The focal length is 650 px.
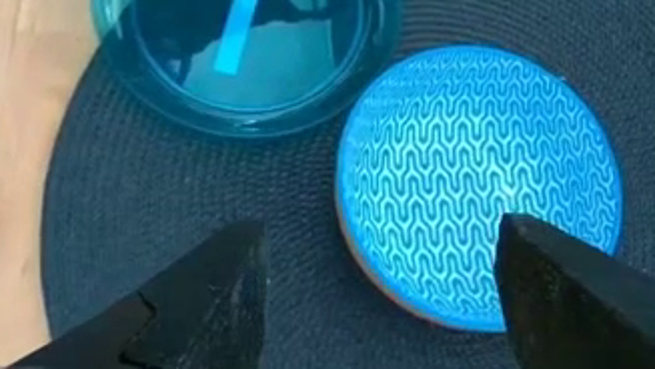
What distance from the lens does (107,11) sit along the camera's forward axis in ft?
1.053

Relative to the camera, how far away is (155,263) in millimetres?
296

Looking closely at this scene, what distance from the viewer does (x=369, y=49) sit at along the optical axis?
0.335m

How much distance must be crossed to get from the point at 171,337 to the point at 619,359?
49 mm

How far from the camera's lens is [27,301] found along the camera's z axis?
11.31 inches

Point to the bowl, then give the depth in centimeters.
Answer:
[479,179], 26.6 centimeters

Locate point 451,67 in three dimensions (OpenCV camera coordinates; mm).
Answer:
(54, -51, 279)

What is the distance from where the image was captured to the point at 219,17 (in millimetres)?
331

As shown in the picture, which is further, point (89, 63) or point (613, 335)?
point (89, 63)

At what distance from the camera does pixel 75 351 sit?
2.45 inches

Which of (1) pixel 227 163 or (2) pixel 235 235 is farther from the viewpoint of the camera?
(1) pixel 227 163

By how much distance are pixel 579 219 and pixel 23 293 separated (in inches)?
9.38

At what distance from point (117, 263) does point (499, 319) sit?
165 millimetres

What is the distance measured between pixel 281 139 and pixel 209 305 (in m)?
0.250

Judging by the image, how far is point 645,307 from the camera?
0.073 metres

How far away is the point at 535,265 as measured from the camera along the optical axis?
9.4 centimetres

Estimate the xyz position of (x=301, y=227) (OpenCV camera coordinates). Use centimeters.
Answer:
(-1.2, 2.0, 30.9)

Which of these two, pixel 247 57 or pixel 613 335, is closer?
pixel 613 335
